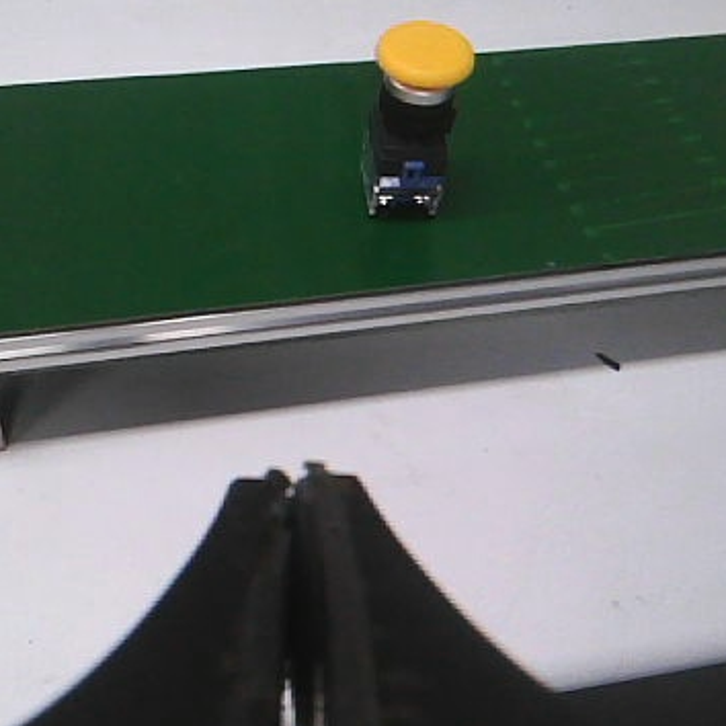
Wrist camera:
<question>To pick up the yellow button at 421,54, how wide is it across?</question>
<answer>About 3.7 cm across.</answer>
